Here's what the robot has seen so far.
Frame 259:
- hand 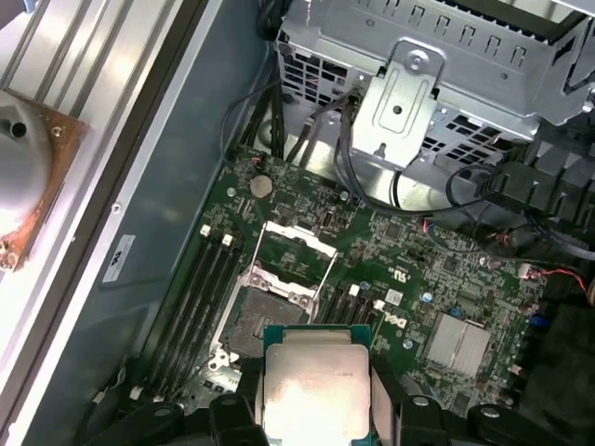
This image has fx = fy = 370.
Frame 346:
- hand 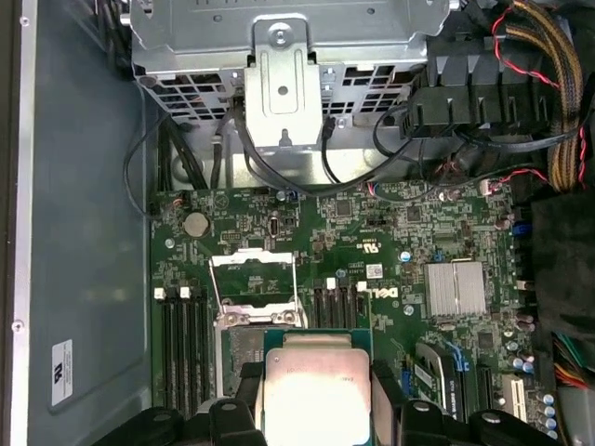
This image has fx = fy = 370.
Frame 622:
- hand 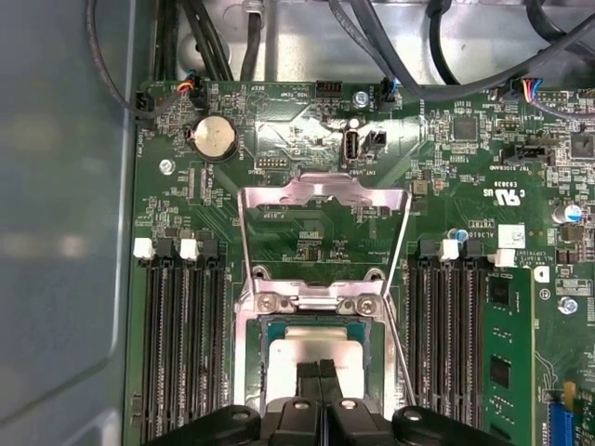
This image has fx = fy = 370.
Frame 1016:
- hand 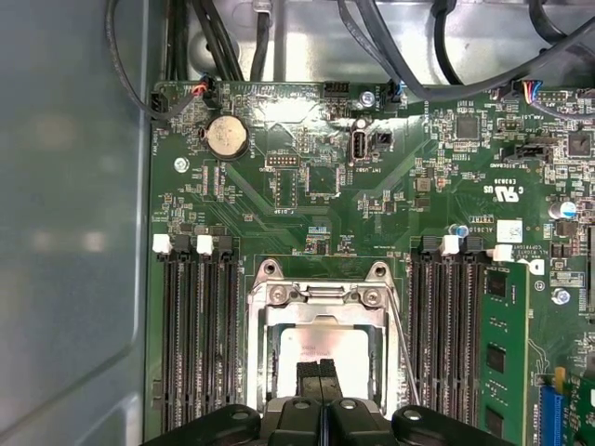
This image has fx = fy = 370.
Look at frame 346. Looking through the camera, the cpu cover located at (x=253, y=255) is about 26.3 cm away.
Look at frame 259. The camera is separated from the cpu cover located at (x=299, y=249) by 32.6 cm.
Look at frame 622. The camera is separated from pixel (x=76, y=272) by 14.0 cm.
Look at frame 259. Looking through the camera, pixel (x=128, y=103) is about 35.8 cm away.
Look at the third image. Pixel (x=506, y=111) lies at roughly 18.2 cm from the camera.
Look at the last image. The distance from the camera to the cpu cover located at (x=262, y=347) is 18.4 cm.
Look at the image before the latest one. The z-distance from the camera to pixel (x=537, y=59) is 16.9 cm.
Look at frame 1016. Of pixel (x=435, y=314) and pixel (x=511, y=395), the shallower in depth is pixel (x=511, y=395).
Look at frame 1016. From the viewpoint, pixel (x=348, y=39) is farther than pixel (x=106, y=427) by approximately 4.8 cm.
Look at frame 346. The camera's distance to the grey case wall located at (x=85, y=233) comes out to 21.3 cm.
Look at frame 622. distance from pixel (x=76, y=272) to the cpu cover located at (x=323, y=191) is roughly 10.6 cm
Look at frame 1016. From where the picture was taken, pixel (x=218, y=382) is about 18.5 cm away.
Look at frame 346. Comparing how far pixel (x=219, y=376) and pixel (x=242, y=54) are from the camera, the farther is pixel (x=219, y=376).
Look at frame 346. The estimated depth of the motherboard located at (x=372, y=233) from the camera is 30.6 cm.
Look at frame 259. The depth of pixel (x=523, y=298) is 32.1 cm.
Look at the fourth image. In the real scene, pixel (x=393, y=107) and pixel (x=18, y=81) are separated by 15.2 cm, point to point.
